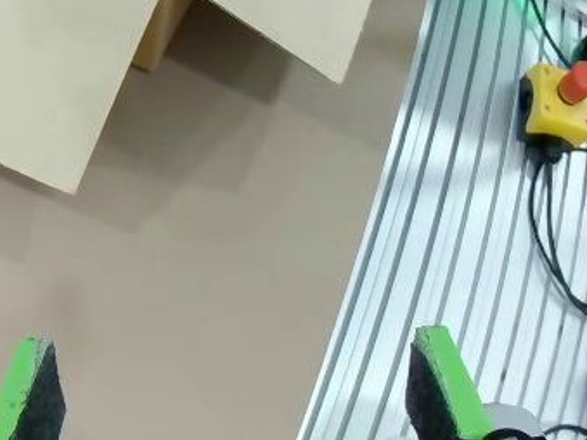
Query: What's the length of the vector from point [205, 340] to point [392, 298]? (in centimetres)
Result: 25.3 cm
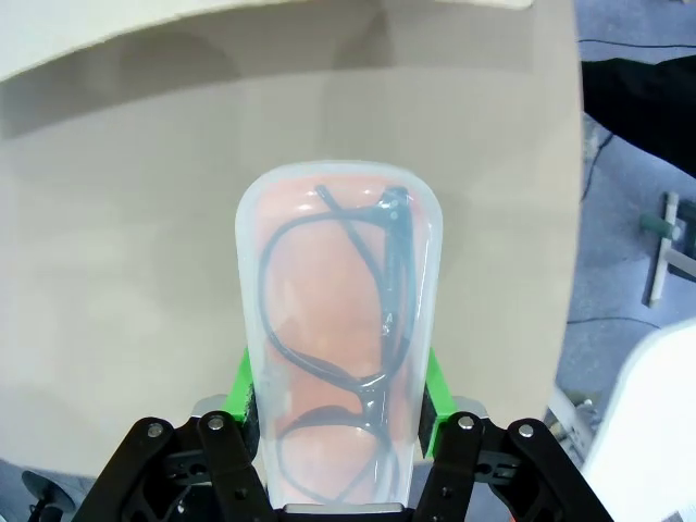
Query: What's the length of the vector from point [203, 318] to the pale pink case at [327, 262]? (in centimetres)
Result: 16.5 cm
